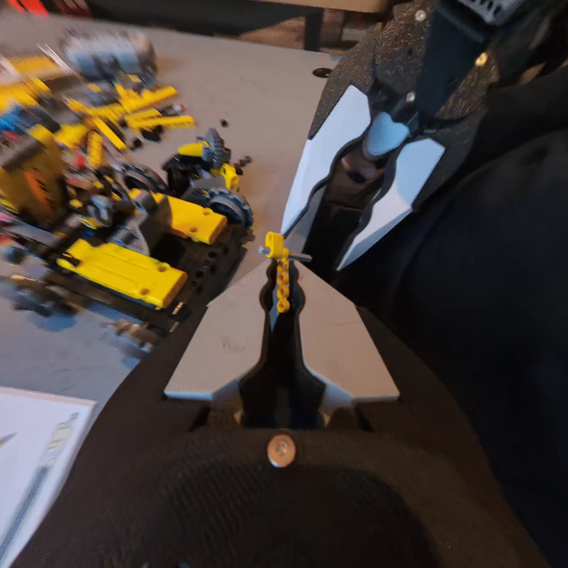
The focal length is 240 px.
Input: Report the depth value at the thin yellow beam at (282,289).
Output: 14.1 cm
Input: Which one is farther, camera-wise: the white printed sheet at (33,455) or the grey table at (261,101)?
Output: the grey table
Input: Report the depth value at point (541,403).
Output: 8.9 cm
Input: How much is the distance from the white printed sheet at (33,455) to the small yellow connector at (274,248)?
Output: 16.9 cm
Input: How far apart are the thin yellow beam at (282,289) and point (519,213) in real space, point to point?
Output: 12.6 cm
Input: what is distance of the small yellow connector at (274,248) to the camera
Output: 13.8 cm
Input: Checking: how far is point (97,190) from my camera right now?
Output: 13.3 cm
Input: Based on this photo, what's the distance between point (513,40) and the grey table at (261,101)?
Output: 66.8 cm
